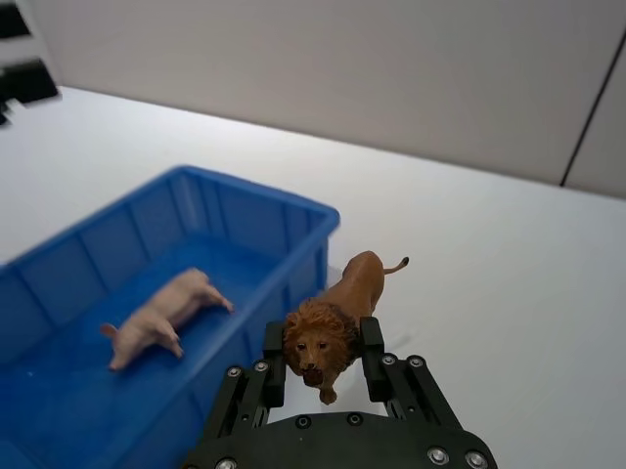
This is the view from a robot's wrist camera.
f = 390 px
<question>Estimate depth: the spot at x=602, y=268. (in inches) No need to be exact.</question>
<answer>It's about 14 in away.</answer>
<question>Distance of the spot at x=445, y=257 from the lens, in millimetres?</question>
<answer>Depth: 365 mm.</answer>
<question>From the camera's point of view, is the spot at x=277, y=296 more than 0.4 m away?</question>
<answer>no</answer>
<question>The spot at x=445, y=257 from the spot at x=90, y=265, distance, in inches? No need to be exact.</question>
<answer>~12 in</answer>
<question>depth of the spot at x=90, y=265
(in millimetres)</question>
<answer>Close to 303 mm.</answer>
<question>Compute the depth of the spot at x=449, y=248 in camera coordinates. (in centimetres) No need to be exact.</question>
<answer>Maybe 37 cm.</answer>
